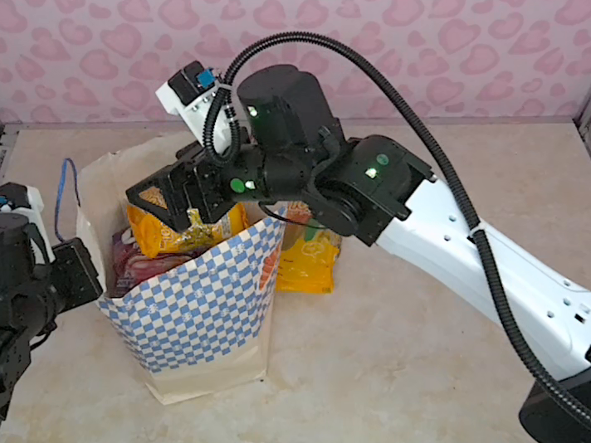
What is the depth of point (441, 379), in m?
0.91
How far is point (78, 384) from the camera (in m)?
0.90
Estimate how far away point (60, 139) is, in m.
1.21
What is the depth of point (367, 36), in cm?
111.4
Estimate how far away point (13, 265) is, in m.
0.54
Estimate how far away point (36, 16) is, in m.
1.07
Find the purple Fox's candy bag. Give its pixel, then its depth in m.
(129, 267), 0.869 m
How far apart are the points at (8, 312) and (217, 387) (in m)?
0.44
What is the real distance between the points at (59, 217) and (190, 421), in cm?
37.0
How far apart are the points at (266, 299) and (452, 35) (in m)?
0.61
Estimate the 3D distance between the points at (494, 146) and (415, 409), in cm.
56.0
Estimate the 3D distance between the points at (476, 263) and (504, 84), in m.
0.82
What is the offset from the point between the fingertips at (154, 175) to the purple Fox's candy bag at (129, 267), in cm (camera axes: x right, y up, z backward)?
-6.7, -12.8, -19.2
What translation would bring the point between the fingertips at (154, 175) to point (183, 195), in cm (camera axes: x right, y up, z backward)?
4.1, -1.9, 8.4
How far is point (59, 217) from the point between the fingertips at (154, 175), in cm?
11.7
